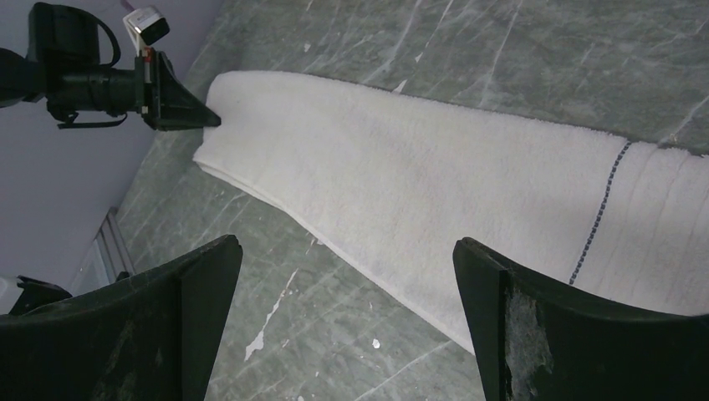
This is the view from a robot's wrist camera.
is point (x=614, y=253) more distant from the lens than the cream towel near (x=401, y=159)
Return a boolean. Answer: False
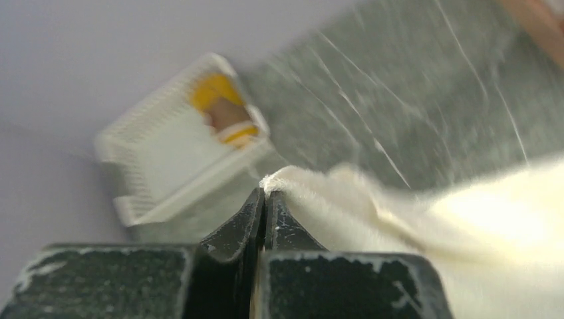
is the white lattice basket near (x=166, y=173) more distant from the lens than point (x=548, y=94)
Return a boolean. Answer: True
